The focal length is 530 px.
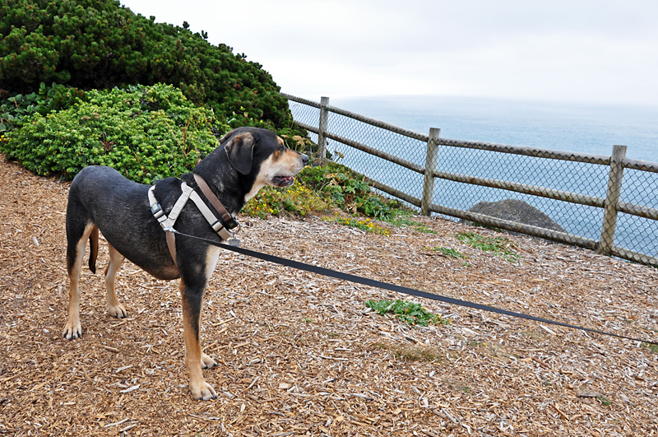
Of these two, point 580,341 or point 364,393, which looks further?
point 580,341

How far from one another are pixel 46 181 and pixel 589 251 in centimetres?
823

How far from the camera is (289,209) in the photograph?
810 centimetres

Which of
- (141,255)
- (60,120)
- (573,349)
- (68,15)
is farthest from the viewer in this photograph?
(68,15)

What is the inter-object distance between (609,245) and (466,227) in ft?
7.40

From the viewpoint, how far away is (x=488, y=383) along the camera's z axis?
4105 mm

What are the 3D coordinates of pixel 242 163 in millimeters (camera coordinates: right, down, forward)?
(-542, -344, 3311)

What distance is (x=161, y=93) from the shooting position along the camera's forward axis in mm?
8773

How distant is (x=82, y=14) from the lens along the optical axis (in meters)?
9.45

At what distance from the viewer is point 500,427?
3.64 meters

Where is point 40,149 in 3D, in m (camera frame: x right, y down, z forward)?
(-4.06, -0.97, 7.46)

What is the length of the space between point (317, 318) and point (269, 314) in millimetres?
440

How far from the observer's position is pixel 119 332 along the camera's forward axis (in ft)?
14.4

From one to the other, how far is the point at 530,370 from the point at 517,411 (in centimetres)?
64

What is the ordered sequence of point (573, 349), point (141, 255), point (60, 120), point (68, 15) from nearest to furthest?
point (141, 255) < point (573, 349) < point (60, 120) < point (68, 15)

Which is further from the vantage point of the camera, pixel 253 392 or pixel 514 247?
pixel 514 247

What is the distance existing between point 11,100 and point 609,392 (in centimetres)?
951

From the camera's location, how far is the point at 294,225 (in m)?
7.61

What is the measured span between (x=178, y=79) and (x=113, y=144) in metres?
2.93

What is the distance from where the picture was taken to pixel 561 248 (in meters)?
8.43

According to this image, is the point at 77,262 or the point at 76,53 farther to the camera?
the point at 76,53

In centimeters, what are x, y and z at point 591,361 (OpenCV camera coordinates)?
(235, 128, 474)

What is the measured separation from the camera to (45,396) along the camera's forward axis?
3.60 meters
